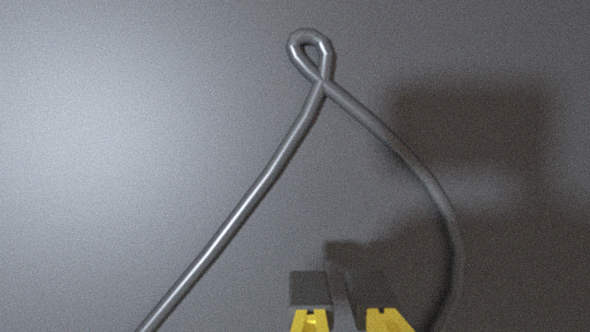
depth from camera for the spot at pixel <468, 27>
~5.6 inches.
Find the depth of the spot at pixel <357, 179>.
~5.7 inches.
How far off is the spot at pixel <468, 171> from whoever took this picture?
~5.8 inches.
